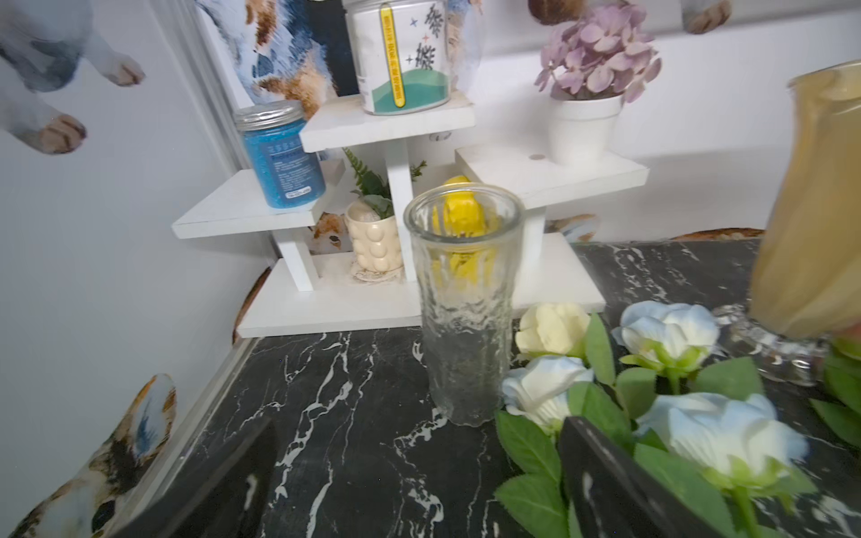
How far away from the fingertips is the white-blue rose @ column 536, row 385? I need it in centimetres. 19 cm
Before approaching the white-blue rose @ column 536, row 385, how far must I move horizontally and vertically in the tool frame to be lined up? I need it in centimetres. right 10 cm, down 11 cm
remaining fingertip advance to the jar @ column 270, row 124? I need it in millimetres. 228 mm
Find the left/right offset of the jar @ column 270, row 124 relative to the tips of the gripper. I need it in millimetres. left 134 mm
